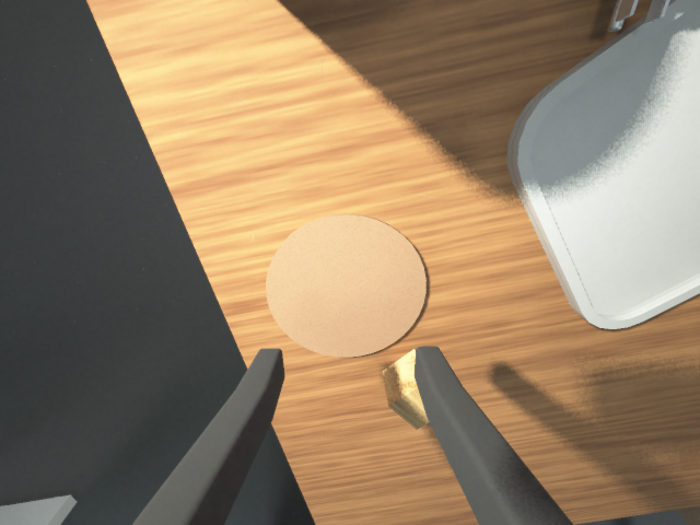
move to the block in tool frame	36mm to the right, 61mm down, 45mm forward
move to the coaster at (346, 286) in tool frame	2mm to the left, 4mm up, 65mm forward
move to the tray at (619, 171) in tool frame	150mm to the right, 72mm up, 68mm forward
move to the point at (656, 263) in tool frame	196mm to the right, 16mm up, 71mm forward
